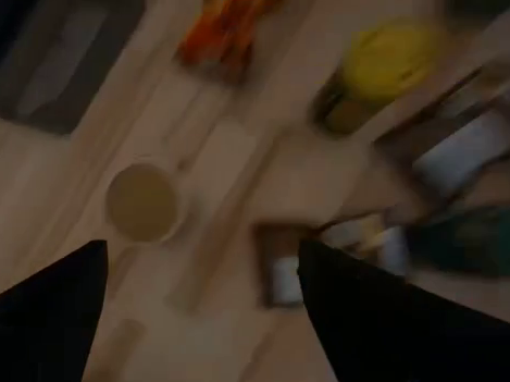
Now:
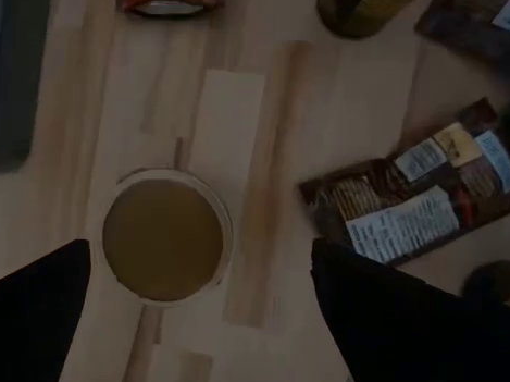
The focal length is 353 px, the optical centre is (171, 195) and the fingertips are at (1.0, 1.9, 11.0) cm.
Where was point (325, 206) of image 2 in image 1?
[265, 245]
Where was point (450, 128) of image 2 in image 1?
[373, 217]
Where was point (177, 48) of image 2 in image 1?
[203, 100]
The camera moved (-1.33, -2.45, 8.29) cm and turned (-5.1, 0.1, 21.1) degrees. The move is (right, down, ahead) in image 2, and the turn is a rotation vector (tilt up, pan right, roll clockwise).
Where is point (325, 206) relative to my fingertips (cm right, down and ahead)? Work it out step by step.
Same point in image 1: (265, 245)
Lens distortion: small
Corrected for the turn = (265, 245) rotated by (5.1, -0.1, -21.1) degrees = (270, 177)
Parallax in x = 270 - 325 = -55 px
Pixels from centre = 270 - 171 = 99 px
Depth = (focal length · move right - pixels from centre · move ahead) / parallax = (353 · (-1.33) - 99 · 8.29) / (-55) = (-469.49 - 820.71) / (-55) = -1290.2 / (-55) = 23.5 cm
Right of the camera = (x - centre x) · depth / focal length = (325 - 171) · 23.5 / 353 = 10.3 cm
Down from the camera = (y - centre y) · depth / focal length = (206 - 195) · 23.5 / 353 = 0.7 cm
From the fingertips = (right, down, depth) - fingertips = (10.3, 0.7, 23.5) - (1.0, 1.9, 11.0) = (9.3, -1.2, 12.5) cm
Between the fingers? no
